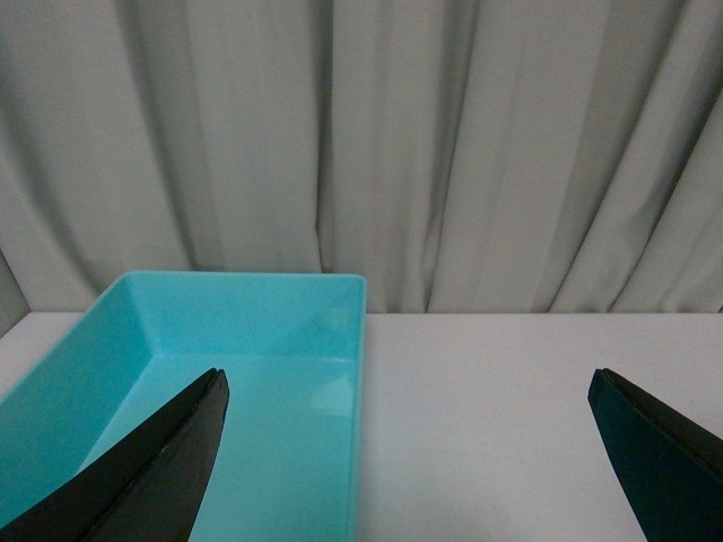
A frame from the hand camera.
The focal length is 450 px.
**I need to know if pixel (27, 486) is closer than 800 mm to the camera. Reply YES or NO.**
YES

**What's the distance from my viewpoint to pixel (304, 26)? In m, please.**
0.366 m

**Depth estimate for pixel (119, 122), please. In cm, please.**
40.5 cm

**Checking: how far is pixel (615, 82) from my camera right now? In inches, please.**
16.2 in

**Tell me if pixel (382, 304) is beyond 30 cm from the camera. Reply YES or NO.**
YES

